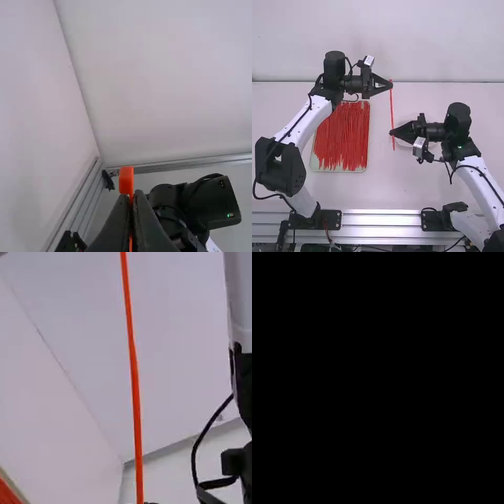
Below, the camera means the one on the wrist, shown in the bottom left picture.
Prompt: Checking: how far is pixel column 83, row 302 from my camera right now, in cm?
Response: 83 centimetres

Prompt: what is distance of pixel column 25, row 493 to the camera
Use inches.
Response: 23 inches

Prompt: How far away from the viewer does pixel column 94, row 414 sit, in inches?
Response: 38 inches

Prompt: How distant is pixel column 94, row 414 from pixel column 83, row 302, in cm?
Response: 29 centimetres

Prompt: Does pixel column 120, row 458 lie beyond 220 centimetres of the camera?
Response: No

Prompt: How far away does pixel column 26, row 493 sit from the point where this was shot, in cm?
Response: 58 centimetres

